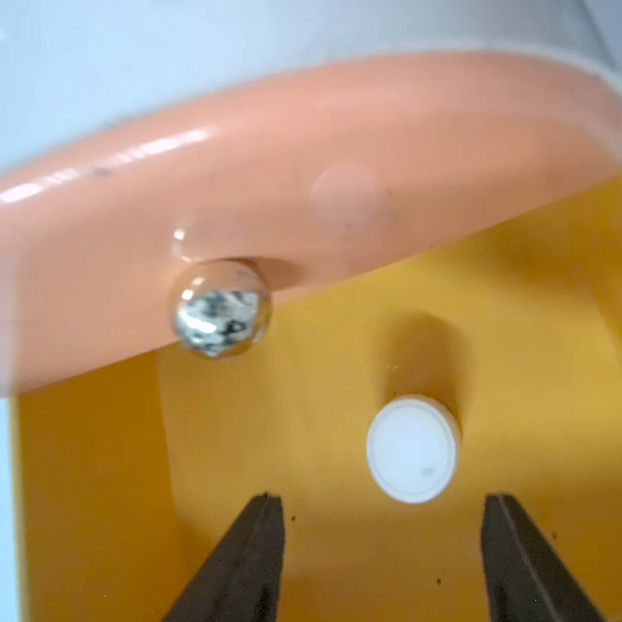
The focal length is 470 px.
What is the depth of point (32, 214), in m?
0.072
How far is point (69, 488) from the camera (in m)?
0.167
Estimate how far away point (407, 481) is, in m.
0.164
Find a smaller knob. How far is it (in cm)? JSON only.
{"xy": [221, 293], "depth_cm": 10.1}
